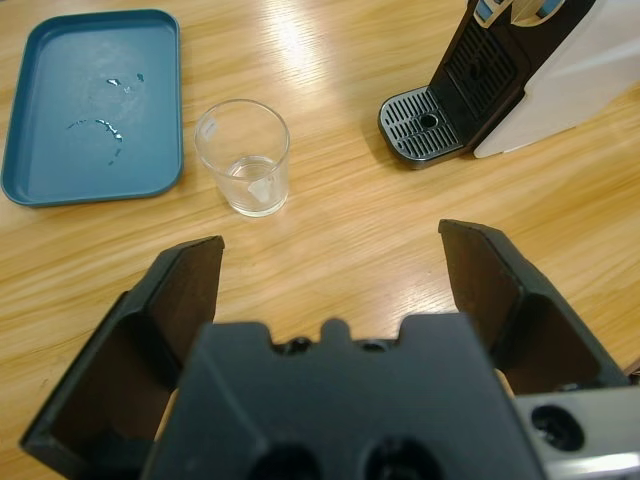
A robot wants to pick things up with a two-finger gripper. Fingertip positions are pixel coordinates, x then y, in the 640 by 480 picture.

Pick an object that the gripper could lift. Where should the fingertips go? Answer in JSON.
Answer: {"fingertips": [[191, 159], [295, 139]]}

